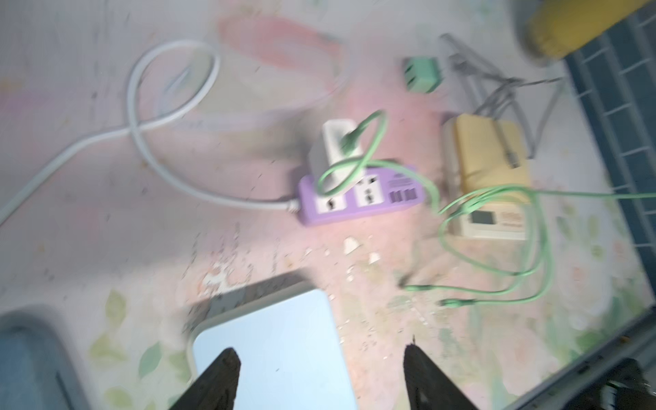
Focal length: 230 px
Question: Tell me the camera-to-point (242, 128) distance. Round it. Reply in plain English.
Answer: Measured from the camera, point (242, 128) is 27 centimeters away.

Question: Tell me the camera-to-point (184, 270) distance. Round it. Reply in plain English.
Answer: Measured from the camera, point (184, 270) is 23 centimeters away.

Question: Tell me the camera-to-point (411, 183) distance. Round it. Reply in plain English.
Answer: Measured from the camera, point (411, 183) is 29 centimeters away.

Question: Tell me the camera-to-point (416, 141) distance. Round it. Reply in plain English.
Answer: Measured from the camera, point (416, 141) is 35 centimeters away.

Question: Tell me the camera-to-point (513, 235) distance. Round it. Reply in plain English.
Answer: Measured from the camera, point (513, 235) is 34 centimeters away.

